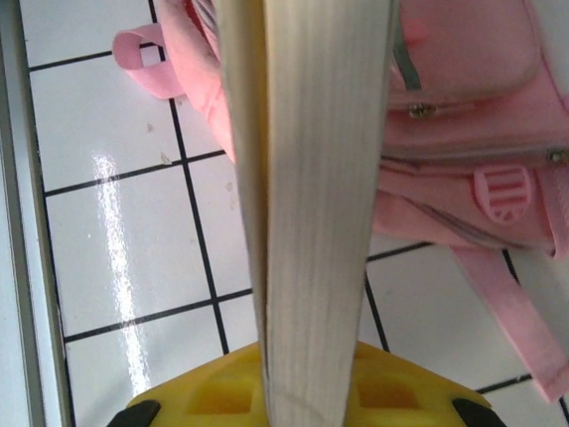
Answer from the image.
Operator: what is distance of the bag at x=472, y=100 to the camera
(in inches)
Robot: 9.1
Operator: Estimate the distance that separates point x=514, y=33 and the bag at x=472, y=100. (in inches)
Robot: 2.0
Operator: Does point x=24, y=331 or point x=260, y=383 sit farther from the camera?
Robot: point x=24, y=331
